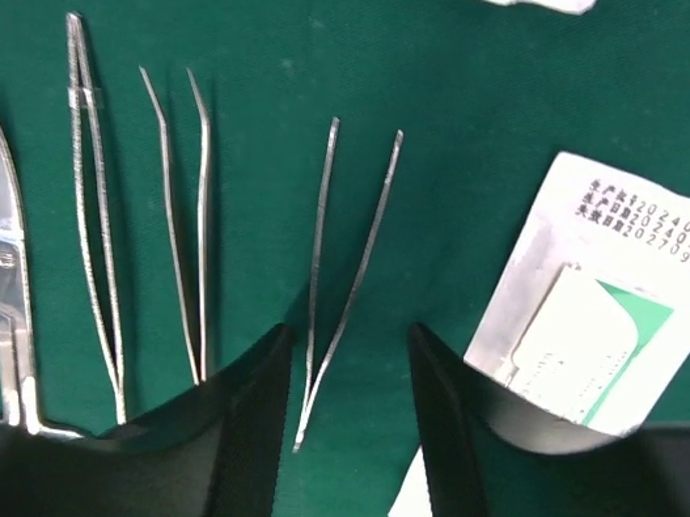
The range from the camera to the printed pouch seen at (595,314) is 14.0cm.
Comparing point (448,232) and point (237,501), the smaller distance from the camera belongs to point (237,501).
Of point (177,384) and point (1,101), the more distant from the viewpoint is point (177,384).
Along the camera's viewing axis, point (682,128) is 12.0cm out.
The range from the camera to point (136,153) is 13.3cm.
